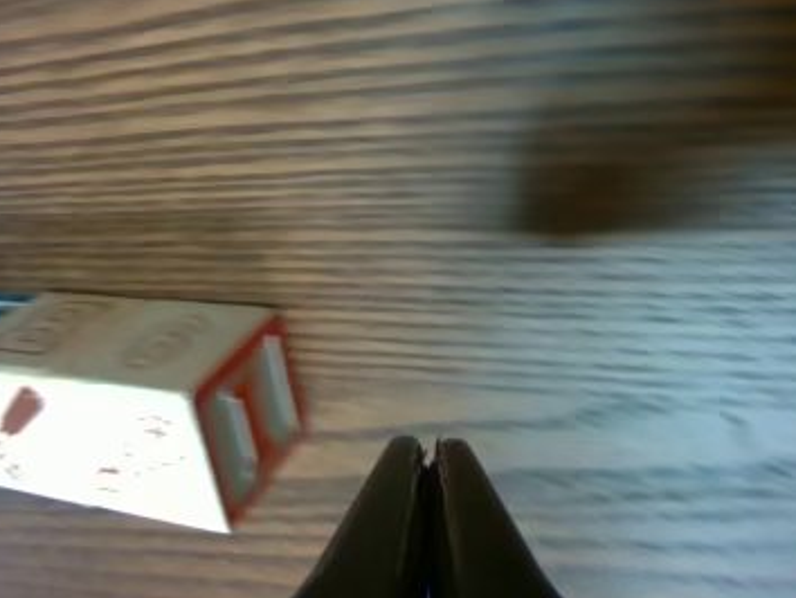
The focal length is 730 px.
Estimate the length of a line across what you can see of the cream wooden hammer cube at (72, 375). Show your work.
Actual size ≈ 4.1 cm
Edges: (65, 499), (78, 295)
Size in pixels = √((78 − 65)² + (499 − 295)²) = 204 px
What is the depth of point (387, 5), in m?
0.11
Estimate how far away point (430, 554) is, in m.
0.08
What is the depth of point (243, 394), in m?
0.13
